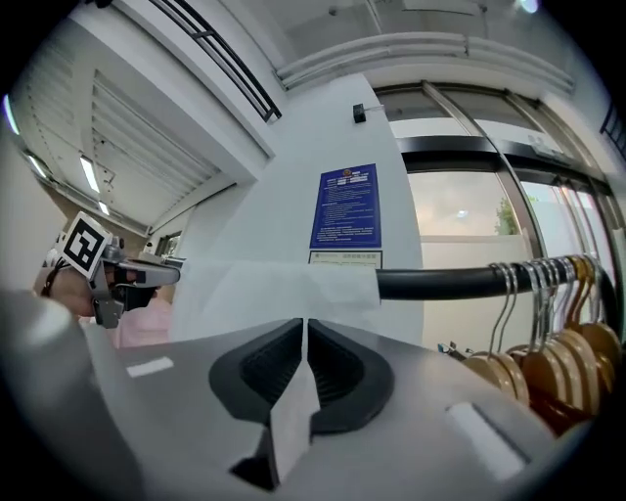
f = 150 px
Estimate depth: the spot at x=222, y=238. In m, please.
About 1.049 meters.
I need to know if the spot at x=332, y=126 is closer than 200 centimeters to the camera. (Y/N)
Y.
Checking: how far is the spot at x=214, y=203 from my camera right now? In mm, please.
About 1397 millimeters.
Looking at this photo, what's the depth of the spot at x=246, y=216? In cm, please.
About 98.1 centimeters.
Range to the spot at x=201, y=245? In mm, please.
About 1202 millimeters.
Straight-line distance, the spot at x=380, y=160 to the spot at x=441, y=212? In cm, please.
About 53.7 centimeters.
